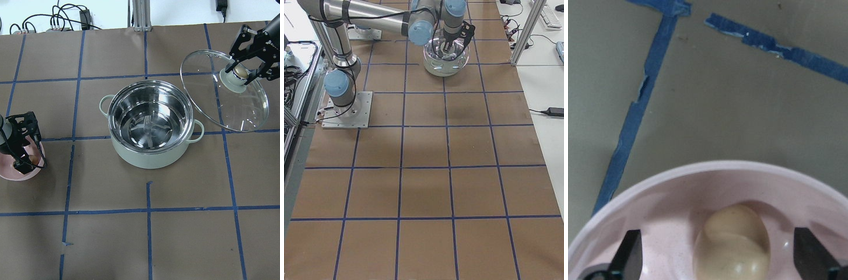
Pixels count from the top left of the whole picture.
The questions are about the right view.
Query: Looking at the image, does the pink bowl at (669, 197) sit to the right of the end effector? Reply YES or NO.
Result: NO
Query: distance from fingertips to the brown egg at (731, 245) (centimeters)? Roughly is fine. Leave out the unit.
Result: 2
